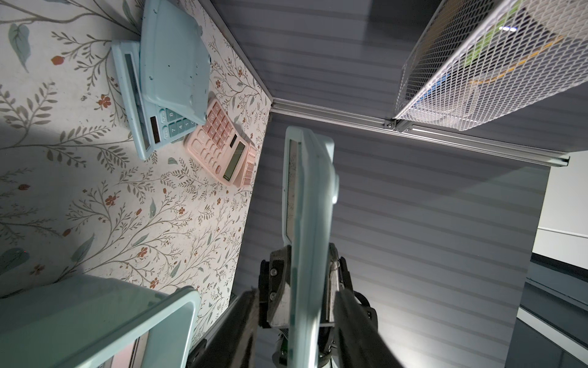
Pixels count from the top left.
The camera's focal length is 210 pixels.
(1) distance camera the spot at 51,156
Solution: 7.8 inches
(2) Estimate how far from the lens the spot at 483,17 is.
Solution: 5.8 inches
(3) What's the camera's distance to the spot at 78,21?
Solution: 7.7 inches
(4) Q: distance between the spot at 51,156 and the spot at 483,17?
Solution: 15.0 inches
(5) Estimate the distance between the camera and the spot at 90,134.
Solution: 8.9 inches
